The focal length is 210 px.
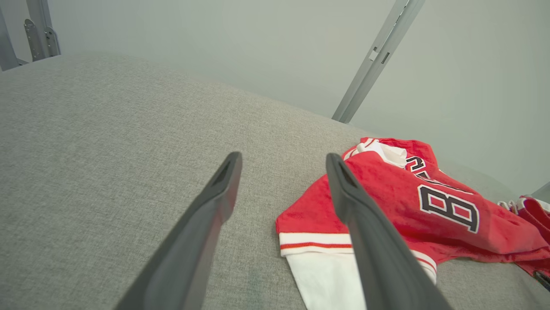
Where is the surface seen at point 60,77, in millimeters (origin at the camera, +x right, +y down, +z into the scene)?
(-288, -94, 266)

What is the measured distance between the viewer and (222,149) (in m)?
0.247

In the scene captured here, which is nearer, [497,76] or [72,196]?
[72,196]

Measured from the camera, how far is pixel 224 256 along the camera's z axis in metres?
0.161

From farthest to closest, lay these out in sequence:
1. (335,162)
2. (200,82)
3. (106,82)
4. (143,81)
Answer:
(200,82) → (143,81) → (106,82) → (335,162)

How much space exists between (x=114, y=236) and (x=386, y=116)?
819mm

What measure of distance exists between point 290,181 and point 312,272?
0.322 ft

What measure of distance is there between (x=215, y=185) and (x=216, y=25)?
66.3 cm

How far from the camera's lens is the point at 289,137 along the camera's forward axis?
1.026 ft

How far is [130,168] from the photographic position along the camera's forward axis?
19.0 cm

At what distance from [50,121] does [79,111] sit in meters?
0.028

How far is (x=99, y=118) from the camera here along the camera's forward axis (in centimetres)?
22.5

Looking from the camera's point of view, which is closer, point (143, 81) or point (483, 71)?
point (143, 81)

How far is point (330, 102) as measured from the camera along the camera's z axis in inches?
28.62

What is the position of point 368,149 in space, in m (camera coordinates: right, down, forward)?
(0.139, 0.002, 0.308)

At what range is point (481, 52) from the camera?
605mm

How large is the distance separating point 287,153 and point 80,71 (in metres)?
0.318

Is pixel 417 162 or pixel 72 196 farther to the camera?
pixel 417 162

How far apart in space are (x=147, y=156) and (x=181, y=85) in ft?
0.566

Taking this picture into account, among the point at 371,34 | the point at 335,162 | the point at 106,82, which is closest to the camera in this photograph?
the point at 335,162

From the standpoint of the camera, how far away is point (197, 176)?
0.677ft

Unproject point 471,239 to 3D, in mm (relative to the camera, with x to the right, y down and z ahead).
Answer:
(200, 94, 203)

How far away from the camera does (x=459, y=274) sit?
217 mm
